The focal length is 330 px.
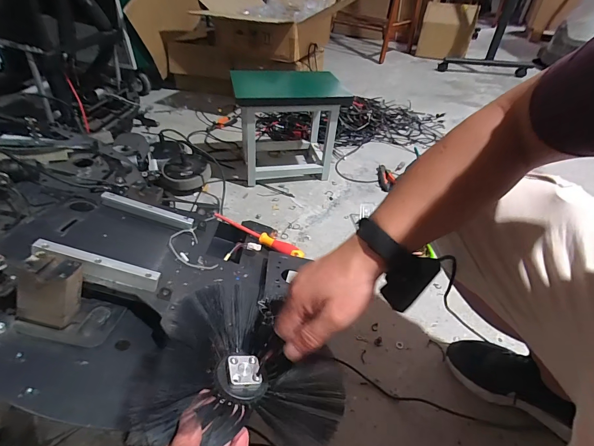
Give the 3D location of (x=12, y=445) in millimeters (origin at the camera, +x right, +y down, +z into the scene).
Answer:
(-451, 353, 519)

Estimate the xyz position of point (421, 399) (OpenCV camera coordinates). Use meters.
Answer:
(0.231, 0.326, 0.605)

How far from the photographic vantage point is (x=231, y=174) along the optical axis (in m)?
1.132

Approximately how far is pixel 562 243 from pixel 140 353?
0.555 meters

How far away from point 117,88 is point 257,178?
0.790 meters

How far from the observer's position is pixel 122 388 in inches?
16.46

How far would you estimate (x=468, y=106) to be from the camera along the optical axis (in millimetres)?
1809

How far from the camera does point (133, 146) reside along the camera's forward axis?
3.286ft

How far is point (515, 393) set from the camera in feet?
1.860

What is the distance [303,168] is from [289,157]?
6.56 inches

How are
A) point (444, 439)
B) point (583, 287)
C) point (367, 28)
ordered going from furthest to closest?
point (367, 28)
point (444, 439)
point (583, 287)

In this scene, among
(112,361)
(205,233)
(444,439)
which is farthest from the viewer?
(205,233)

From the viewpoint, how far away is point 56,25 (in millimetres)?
1147

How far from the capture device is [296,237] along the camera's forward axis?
0.929m

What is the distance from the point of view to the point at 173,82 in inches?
67.42

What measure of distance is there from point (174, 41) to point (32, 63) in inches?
29.05

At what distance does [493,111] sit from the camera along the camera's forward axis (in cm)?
34.8

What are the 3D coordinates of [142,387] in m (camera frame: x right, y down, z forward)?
(-0.201, 0.214, 0.427)

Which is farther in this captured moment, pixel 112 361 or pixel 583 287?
pixel 112 361

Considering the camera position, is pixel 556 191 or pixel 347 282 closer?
pixel 347 282

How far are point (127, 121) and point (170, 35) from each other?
1.843 ft

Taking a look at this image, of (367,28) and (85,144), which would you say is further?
(367,28)

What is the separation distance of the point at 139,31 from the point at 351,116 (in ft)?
3.403
